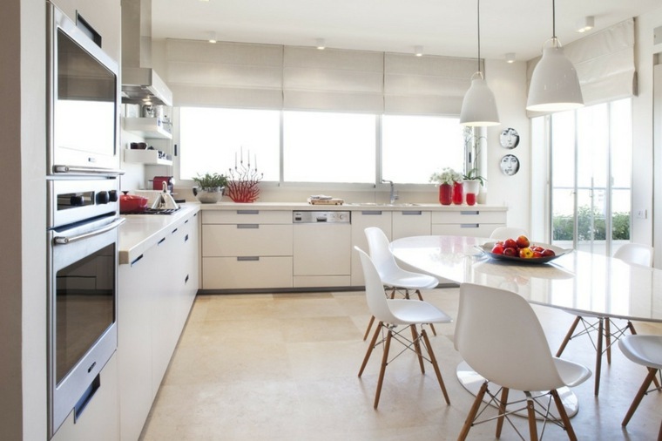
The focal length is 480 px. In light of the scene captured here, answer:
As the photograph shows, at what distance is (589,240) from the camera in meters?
5.14

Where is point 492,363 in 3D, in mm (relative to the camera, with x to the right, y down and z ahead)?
(579, 513, 1704)

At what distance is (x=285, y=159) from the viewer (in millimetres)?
5480

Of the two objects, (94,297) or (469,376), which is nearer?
(94,297)

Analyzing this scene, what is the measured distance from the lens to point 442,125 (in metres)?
5.85

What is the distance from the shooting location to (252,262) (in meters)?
4.87

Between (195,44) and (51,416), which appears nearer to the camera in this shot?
(51,416)

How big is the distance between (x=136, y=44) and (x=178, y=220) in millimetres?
1221

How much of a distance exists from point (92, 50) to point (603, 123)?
5002mm

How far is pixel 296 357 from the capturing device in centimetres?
309

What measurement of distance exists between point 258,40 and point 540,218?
3.94 meters

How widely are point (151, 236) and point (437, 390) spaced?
1.70 m

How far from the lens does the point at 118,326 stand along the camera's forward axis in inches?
65.3

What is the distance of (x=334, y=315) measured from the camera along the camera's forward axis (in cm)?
414

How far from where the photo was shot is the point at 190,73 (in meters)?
5.09

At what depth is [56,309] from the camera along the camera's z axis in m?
1.10

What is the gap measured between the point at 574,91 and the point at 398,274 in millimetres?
1686

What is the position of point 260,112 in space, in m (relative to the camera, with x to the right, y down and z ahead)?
(-0.80, -1.22, 5.41)

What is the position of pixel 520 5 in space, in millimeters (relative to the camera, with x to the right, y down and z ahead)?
(1654, -1875, 4152)

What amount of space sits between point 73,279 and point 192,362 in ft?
6.33

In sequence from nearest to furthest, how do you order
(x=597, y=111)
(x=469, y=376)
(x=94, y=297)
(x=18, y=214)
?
(x=18, y=214)
(x=94, y=297)
(x=469, y=376)
(x=597, y=111)

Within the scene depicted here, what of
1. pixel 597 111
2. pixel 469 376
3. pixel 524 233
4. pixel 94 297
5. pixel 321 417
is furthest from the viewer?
pixel 597 111

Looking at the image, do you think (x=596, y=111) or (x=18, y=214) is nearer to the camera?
(x=18, y=214)
